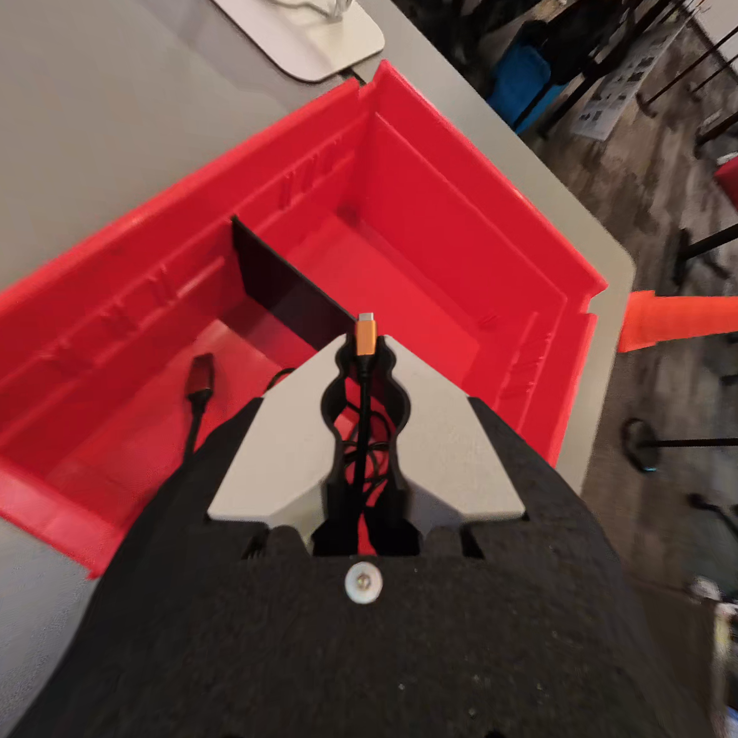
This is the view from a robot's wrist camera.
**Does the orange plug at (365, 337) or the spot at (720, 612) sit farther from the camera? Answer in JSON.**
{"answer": "spot at (720, 612)"}

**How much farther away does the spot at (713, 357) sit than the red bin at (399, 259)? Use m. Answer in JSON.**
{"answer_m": 1.646}

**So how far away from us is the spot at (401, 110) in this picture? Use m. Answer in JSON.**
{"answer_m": 0.204}

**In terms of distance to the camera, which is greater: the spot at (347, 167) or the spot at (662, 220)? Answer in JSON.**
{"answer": "spot at (662, 220)"}

